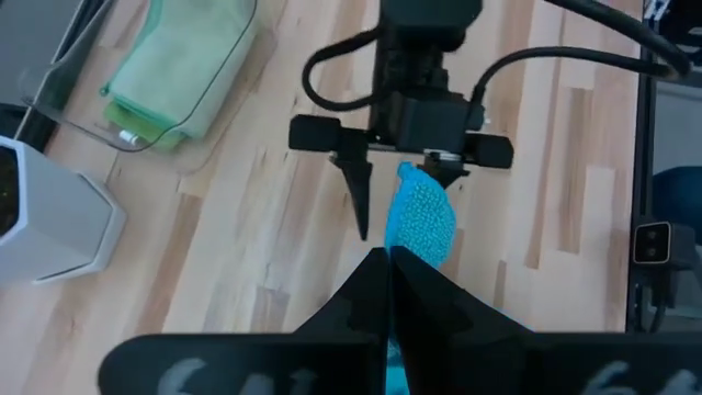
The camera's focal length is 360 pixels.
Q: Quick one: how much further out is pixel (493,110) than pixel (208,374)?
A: 41.2 cm behind.
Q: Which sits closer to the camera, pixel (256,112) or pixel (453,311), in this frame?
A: Closer: pixel (453,311)
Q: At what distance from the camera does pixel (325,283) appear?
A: The camera is 40.4 cm from pixel (325,283).
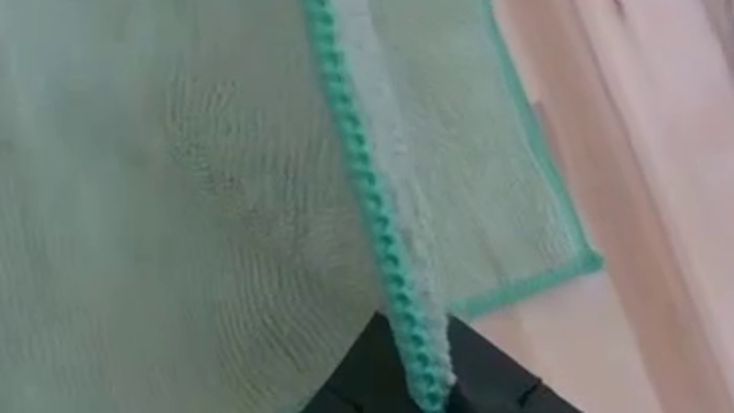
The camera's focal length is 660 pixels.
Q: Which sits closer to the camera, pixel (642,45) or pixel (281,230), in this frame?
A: Closer: pixel (281,230)
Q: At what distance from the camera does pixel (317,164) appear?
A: The camera is 17.2 cm from pixel (317,164).
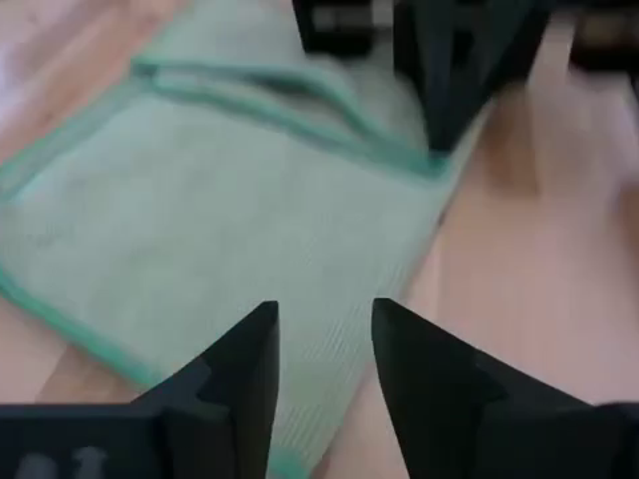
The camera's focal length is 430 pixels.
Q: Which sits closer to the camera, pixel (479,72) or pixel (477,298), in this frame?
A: Closer: pixel (477,298)
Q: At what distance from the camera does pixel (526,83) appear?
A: The camera is 27.2 cm from pixel (526,83).
